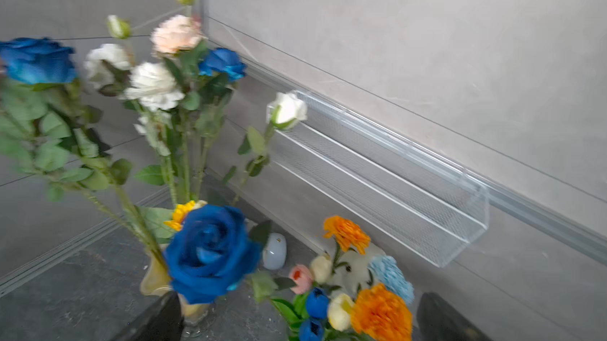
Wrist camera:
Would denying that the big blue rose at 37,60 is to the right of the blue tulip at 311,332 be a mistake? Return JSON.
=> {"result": "no"}
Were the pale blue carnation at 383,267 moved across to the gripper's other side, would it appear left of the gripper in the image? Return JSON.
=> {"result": "yes"}
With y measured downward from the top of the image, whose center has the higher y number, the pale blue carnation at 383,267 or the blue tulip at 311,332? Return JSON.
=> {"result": "the blue tulip"}
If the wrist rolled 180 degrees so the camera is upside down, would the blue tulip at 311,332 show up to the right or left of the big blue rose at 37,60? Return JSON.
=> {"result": "left"}
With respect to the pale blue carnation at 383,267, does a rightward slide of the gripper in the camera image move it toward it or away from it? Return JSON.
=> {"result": "toward it"}
